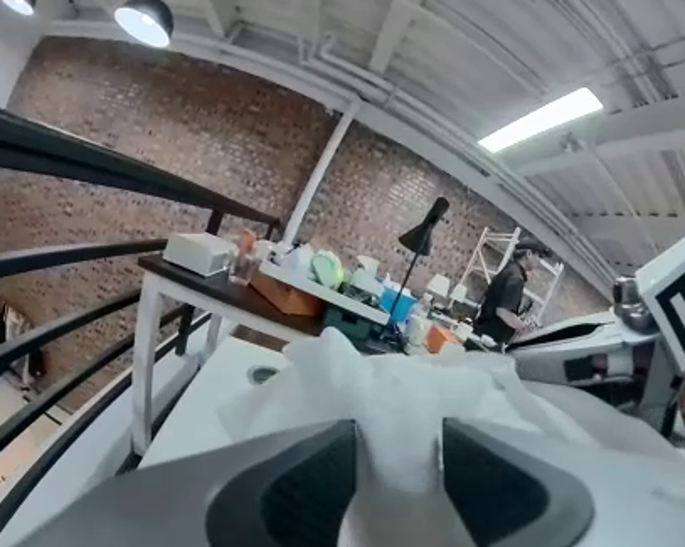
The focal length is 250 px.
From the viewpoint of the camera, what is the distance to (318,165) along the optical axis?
103.16 inches

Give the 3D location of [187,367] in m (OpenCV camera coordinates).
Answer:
(-0.855, 0.487, 1.264)

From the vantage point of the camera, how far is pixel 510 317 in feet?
4.776

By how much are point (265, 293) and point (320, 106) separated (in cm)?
273.4

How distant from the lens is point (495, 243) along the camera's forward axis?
2.818m

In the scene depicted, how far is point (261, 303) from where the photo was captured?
70.2 cm

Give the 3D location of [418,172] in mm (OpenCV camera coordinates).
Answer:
(864, -1217, 2852)

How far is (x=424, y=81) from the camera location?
2310mm

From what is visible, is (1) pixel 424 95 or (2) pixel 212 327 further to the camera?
(1) pixel 424 95

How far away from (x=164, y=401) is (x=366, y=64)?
3367 millimetres

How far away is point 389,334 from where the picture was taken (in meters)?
0.811

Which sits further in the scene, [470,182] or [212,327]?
[470,182]

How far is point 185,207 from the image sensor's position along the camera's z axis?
268.0cm

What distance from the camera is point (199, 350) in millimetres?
1403

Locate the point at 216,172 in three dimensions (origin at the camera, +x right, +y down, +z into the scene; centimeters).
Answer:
(-139.5, -110.5, 267.1)

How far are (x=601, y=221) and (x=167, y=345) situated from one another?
4679 mm

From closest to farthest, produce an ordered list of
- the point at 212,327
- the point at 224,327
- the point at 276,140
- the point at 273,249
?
the point at 273,249, the point at 212,327, the point at 224,327, the point at 276,140

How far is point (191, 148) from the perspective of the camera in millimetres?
2606

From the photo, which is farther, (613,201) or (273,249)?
(613,201)

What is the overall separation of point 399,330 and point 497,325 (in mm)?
1078

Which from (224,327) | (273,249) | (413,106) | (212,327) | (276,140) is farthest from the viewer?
(276,140)

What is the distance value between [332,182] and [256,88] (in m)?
1.421

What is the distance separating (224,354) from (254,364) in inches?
1.89
